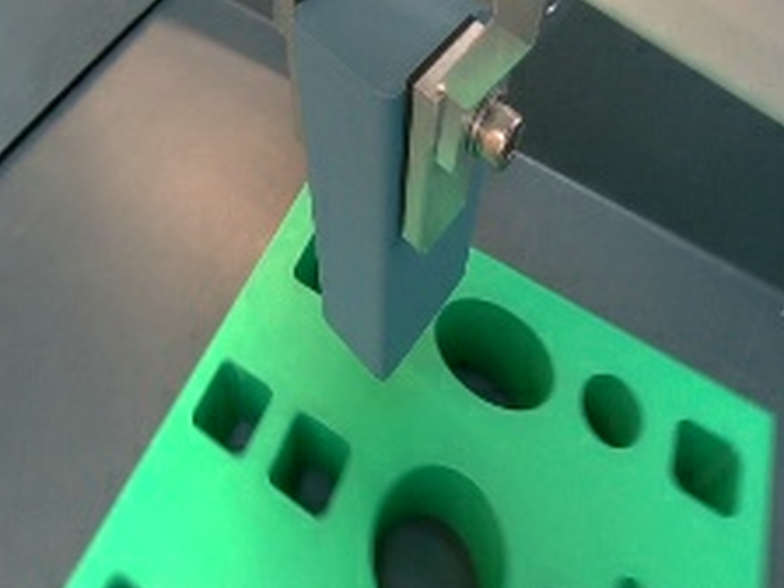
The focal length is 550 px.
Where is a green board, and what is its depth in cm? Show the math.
Position in the image: (547, 481)
Edges: (145, 460), (768, 460)
Size in the image = 768 - 145 = 623 px
Actual size ~ 25.8 cm
Distance from the camera = focal length * actual size / size in the image = 550 * 25.8 / 623 = 22.8 cm
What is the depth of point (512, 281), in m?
0.263
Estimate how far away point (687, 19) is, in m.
0.066
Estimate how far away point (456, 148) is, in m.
0.113
